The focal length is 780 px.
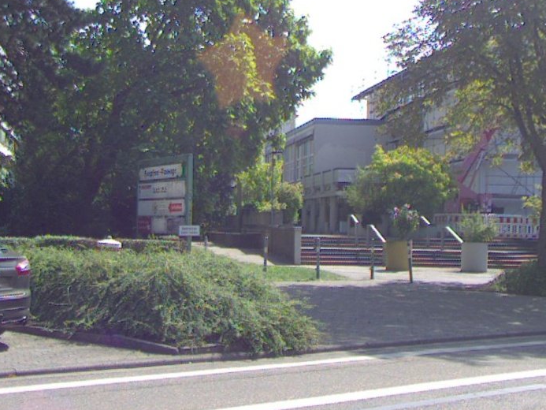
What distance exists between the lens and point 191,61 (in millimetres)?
24747

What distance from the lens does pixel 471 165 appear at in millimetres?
39228

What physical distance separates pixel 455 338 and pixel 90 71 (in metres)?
16.7

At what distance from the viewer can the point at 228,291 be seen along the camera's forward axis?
1015cm

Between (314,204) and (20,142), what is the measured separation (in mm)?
33951

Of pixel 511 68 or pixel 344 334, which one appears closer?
pixel 344 334

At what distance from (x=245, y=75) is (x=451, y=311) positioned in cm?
1254

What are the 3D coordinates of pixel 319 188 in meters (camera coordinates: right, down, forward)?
(2.68, -0.92, 48.25)

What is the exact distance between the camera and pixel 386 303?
14.6 meters

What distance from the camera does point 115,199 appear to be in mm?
27510

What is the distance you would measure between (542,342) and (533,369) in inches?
95.3

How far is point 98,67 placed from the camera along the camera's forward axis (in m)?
24.4

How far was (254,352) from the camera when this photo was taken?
9483mm

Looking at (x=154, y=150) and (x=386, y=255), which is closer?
(x=154, y=150)

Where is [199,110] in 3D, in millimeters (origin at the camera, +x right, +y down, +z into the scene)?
(-2316, -2790, 23997)

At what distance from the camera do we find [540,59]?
1816 centimetres

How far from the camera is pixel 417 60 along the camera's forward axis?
69.8ft

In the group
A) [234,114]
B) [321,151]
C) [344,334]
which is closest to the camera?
[344,334]

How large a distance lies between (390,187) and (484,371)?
90.9 feet

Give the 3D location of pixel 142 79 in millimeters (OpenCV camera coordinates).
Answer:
(-4102, -3765, 23936)

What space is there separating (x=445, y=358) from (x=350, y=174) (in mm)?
36354

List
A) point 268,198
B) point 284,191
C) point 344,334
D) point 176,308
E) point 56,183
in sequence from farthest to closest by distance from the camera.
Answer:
point 284,191, point 268,198, point 56,183, point 344,334, point 176,308

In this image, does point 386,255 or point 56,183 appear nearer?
point 56,183
